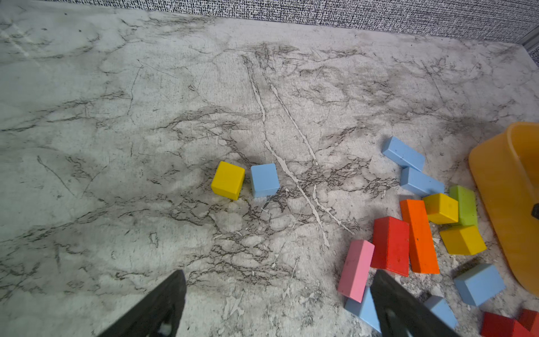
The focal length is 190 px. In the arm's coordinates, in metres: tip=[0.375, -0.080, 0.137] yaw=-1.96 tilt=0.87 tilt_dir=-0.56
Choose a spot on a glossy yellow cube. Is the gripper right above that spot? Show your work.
Glossy yellow cube: at (227, 180)
Spot straight below the gripper: (252, 264)
Error right in the image ≈ -0.034 m
Error up in the image ≈ 0.079 m
Image right, in the arm's axes = (cos(yaw), sin(yaw)) = (cos(-1.96), sin(-1.96)) = (-0.379, -0.925)
Image up, in the arm's axes = (-sin(yaw), cos(yaw)) = (0.925, -0.379)
Move = error right * image right + error up * image up = -0.034 * (-0.379, -0.925) + 0.079 * (0.925, -0.379) = (0.086, 0.002) m
Target = tip + move = (0.375, -0.080) + (0.086, 0.002) = (0.461, -0.078) m
Length of the move = sqrt(0.086^2 + 0.002^2) = 0.086 m
Lined up (within 0.02 m)? 0.086 >= 0.02, so no
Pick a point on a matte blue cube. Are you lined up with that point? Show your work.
Matte blue cube: at (264, 179)
Spot straight below the gripper: (252, 264)
Error right in the image ≈ 0.007 m
Error up in the image ≈ 0.083 m
Image right, in the arm's axes = (cos(yaw), sin(yaw)) = (cos(-1.96), sin(-1.96)) = (-0.379, -0.925)
Image up, in the arm's axes = (-sin(yaw), cos(yaw)) = (0.925, -0.379)
Move = error right * image right + error up * image up = 0.007 * (-0.379, -0.925) + 0.083 * (0.925, -0.379) = (0.074, -0.038) m
Target = tip + move = (0.375, -0.080) + (0.074, -0.038) = (0.449, -0.118) m
Length of the move = sqrt(0.074^2 + (-0.038)^2) = 0.083 m
Lined up (within 0.02 m)? 0.083 >= 0.02, so no
